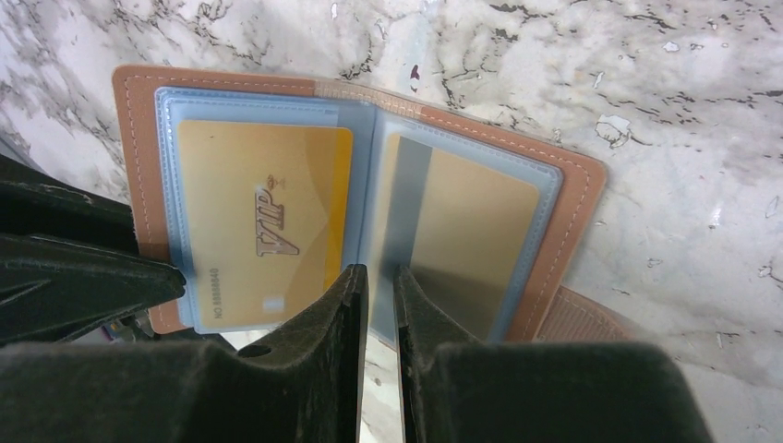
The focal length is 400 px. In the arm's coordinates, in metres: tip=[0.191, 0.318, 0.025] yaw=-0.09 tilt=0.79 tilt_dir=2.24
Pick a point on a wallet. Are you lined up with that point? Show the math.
Wallet: at (134, 157)
Going straight down, the gripper lands at: (399, 262)
Gap right in the picture ~ -0.055 m
Gap up in the picture ~ 0.046 m
Picture right, in the arm's axes = (cos(yaw), sin(yaw)) = (cos(-0.09), sin(-0.09)) = (0.996, -0.090)
Picture up, in the arm's axes = (-sin(yaw), cos(yaw)) = (0.090, 0.996)
Move = gap right * picture right + gap up * picture up = -0.055 * (0.996, -0.090) + 0.046 * (0.090, 0.996) = (-0.051, 0.051) m
New position = tip + move = (0.191, 0.318) + (-0.051, 0.051) = (0.140, 0.369) m
Distance to move = sqrt((-0.051)**2 + 0.051**2) = 0.072 m
Lined up (within 0.02 m)? 0.072 >= 0.02, so no
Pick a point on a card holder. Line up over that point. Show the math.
Card holder: at (365, 129)
Going straight down, the gripper lands at: (399, 262)
Gap right in the picture ~ -0.008 m
Gap up in the picture ~ 0.052 m
Picture right, in the arm's axes = (cos(yaw), sin(yaw)) = (cos(-0.09), sin(-0.09)) = (0.996, -0.090)
Picture up, in the arm's axes = (-sin(yaw), cos(yaw)) = (0.090, 0.996)
Move = gap right * picture right + gap up * picture up = -0.008 * (0.996, -0.090) + 0.052 * (0.090, 0.996) = (-0.003, 0.053) m
New position = tip + move = (0.191, 0.318) + (-0.003, 0.053) = (0.188, 0.371) m
Distance to move = sqrt((-0.003)**2 + 0.053**2) = 0.053 m
Already lined up (within 0.02 m)? 0.053 >= 0.02, so no
